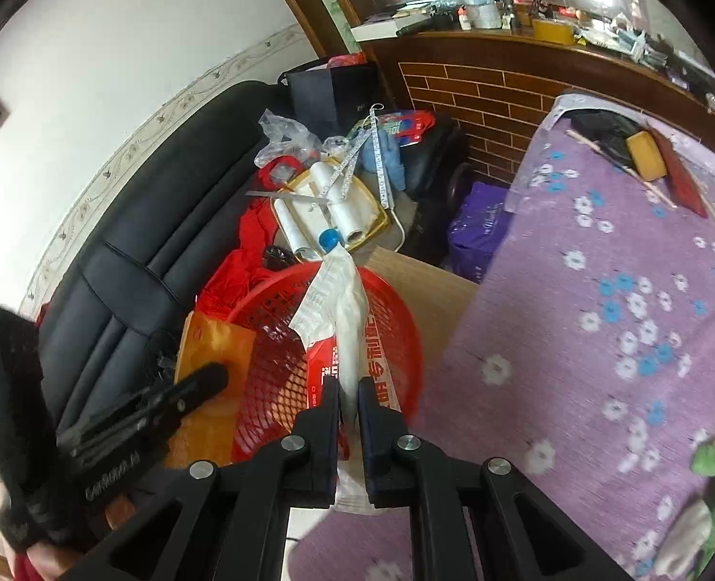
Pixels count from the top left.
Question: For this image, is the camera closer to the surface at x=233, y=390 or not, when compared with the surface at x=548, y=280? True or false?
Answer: true

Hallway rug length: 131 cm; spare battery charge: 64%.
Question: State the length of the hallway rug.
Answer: The hallway rug is 131 cm long.

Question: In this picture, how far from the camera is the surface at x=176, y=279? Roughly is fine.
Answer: 84 centimetres

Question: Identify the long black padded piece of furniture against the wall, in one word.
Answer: Sofa

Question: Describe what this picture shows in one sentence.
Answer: A black gripper holds a crumpled white and red plastic bag over a red basket, between a black sofa and a table with a purple flowered cloth, in a cluttered room.

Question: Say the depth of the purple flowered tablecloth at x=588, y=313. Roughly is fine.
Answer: 20 centimetres

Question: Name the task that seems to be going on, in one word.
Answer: Tidying

